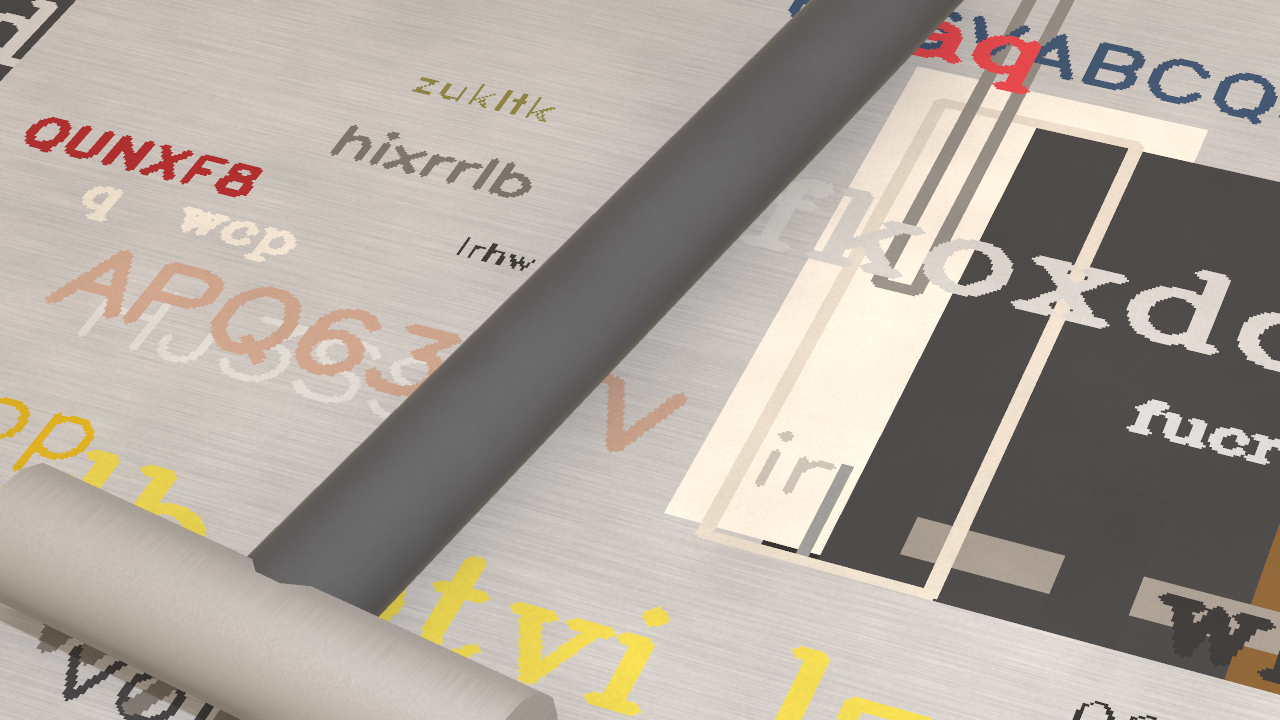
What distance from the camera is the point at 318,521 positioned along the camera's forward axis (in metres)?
0.56

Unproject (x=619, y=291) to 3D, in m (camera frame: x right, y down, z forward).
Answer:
(-0.004, -0.013, 0.612)

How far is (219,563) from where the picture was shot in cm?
55.0

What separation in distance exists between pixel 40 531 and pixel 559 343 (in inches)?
4.17

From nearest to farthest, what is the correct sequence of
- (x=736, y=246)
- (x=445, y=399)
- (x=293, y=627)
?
(x=293, y=627) < (x=445, y=399) < (x=736, y=246)

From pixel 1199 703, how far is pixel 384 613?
0.491 feet

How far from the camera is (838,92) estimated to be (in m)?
0.67

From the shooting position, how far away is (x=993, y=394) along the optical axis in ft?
2.04

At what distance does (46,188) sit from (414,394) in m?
0.13

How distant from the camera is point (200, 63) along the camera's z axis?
709mm

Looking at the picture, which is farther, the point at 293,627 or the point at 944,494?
the point at 944,494

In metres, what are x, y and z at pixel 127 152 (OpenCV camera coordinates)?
(-0.113, -0.046, 0.684)

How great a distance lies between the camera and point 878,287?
0.65m

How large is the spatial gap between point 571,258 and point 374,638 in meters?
0.11

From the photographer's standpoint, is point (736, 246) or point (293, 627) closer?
point (293, 627)

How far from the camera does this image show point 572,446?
610 millimetres

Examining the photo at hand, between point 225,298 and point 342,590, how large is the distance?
0.369ft

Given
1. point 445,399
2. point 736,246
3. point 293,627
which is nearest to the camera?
point 293,627

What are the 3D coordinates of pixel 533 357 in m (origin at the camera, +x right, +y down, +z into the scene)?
(-0.020, 0.000, 0.594)

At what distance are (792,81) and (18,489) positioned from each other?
192mm

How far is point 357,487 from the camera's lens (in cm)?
56.5

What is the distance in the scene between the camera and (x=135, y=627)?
1.800 ft
